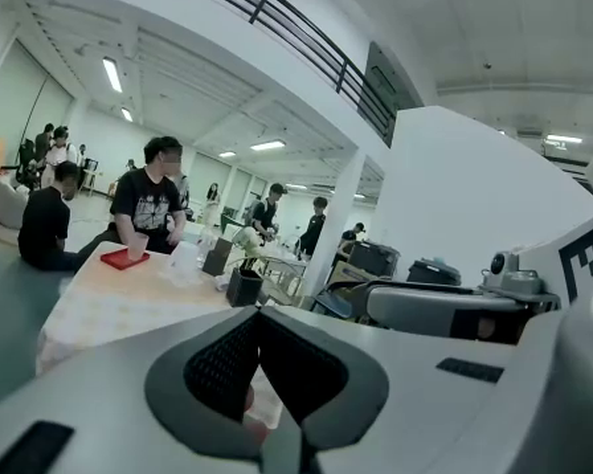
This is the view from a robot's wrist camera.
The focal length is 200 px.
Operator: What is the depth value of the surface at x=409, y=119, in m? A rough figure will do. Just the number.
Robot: 3.22
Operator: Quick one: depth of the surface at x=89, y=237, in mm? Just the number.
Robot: 1989
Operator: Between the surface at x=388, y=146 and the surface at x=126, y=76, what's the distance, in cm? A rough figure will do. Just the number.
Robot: 524
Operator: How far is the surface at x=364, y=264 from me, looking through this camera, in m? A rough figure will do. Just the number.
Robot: 2.69
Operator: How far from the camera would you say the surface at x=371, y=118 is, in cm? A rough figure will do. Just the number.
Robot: 320
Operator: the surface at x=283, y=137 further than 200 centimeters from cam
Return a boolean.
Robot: true
